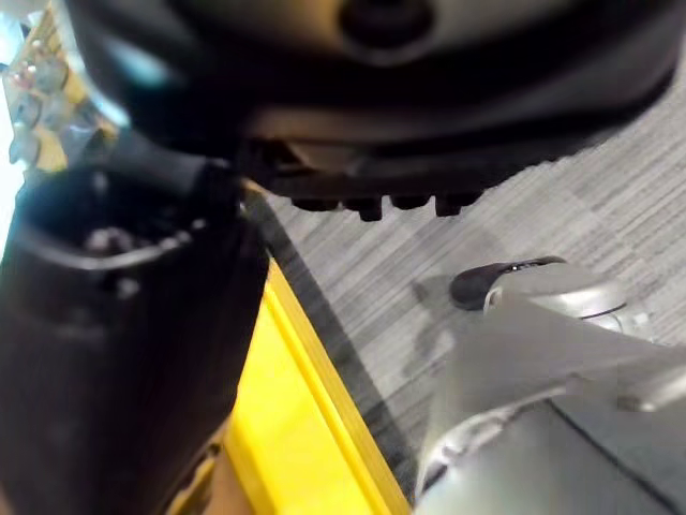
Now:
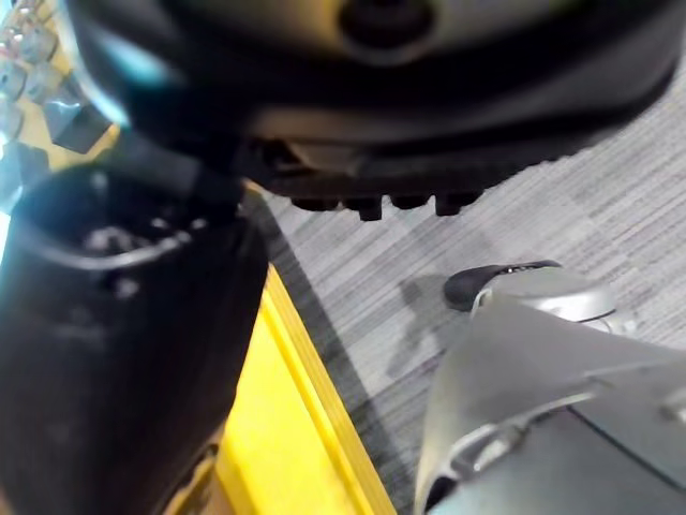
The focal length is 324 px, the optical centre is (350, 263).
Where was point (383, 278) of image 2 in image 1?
[390, 280]
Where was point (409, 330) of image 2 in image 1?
[419, 331]
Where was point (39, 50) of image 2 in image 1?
[52, 80]
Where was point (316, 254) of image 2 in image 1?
[325, 261]
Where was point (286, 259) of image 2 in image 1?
[296, 266]
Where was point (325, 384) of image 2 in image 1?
[337, 387]
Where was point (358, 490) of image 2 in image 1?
[373, 489]
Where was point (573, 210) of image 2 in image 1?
[576, 205]
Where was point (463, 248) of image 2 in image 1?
[467, 248]
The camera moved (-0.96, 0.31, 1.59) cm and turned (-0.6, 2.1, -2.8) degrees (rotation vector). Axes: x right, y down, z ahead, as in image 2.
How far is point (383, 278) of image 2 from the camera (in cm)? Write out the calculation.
Match in image 1: (390, 280)
Lens distortion: small
Corrected for the turn = (390, 280) rotated by (0.6, -2.1, 2.8) degrees = (377, 278)
Disparity in x = 377 - 383 = -6 px, too small to triangulate
Depth ≈ 63.3 cm
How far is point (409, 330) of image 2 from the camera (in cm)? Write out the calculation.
Match in image 1: (419, 331)
Lens distortion: small
Corrected for the turn = (419, 331) rotated by (0.6, -2.1, 2.8) degrees = (403, 330)
Disparity in x = 403 - 409 = -6 px, too small to triangulate
Depth ≈ 61.0 cm
